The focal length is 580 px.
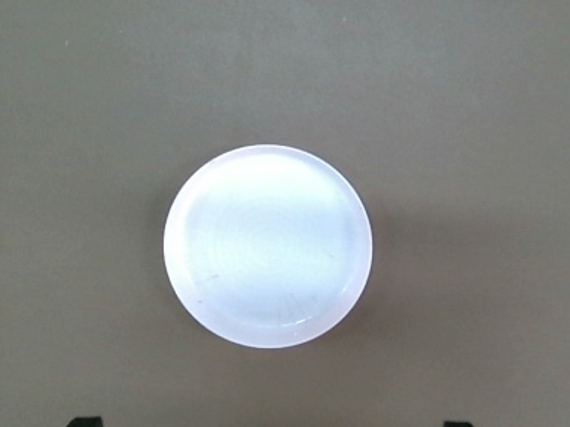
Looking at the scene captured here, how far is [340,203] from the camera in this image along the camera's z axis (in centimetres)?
51.6

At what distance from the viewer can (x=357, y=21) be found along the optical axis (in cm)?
49.5

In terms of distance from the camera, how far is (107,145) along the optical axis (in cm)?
52.3

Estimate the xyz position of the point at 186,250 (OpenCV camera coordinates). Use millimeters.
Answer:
(-88, 34, 527)

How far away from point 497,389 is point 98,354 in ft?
1.258

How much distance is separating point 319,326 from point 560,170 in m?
0.260

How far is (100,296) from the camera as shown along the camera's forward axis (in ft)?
1.789

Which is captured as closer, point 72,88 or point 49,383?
point 72,88

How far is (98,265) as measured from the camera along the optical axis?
0.541 metres

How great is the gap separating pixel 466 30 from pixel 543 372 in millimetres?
327

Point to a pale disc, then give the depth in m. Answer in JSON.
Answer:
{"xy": [270, 246], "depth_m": 0.527}

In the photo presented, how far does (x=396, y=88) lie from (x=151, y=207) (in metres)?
0.244

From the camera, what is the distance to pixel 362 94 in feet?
1.655

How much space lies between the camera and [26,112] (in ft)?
1.713

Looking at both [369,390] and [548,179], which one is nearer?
[548,179]

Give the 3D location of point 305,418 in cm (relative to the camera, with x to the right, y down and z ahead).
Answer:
(2.1, 19.9, 55.4)

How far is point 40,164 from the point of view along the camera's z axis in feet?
1.734

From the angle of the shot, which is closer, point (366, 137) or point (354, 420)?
point (366, 137)
